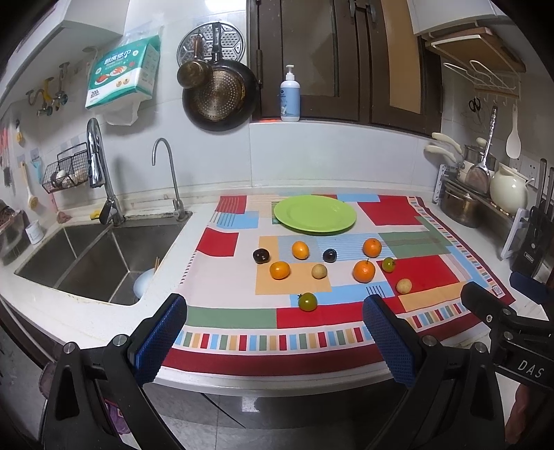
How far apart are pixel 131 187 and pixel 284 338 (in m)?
0.75

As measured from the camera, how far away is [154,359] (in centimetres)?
6.6

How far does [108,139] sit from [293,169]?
27.59 inches

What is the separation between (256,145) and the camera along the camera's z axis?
610 mm

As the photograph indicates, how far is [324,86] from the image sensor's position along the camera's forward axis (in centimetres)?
57.9

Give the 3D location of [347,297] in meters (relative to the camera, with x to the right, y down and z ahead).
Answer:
(0.121, 0.104, 0.327)

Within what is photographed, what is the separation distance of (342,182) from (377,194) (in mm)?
139

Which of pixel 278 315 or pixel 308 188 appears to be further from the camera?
pixel 308 188

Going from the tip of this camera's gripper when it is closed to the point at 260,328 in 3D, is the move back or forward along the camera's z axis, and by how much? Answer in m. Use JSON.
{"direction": "forward", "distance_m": 0.153}

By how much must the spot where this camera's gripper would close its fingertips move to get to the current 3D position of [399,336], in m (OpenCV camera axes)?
(0.050, 0.006, -0.063)

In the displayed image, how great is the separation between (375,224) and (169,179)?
66.9 centimetres

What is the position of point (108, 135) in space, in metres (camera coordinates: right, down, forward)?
(-0.611, -0.368, 0.538)

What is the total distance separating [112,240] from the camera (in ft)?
1.97

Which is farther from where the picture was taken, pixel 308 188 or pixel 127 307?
pixel 308 188

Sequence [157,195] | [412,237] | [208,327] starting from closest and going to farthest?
1. [208,327]
2. [412,237]
3. [157,195]

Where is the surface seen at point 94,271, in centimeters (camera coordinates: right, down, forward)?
(-59.0, 11.9, 50.3)

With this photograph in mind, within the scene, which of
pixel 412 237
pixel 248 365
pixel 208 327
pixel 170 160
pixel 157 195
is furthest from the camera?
pixel 157 195

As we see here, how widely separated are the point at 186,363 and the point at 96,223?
0.74m

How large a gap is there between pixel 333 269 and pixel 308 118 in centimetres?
51.3

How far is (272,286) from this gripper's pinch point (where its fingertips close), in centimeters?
23.3

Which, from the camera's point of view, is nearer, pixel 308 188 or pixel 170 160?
pixel 170 160

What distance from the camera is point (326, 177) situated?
2.195 ft

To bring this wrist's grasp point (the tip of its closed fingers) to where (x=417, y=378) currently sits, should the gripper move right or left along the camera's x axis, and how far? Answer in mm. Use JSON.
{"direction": "right", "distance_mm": 46}

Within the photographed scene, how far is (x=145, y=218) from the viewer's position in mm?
633

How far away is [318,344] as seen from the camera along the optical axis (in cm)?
25.6

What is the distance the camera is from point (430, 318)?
262 millimetres

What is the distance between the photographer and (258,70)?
0.52 m
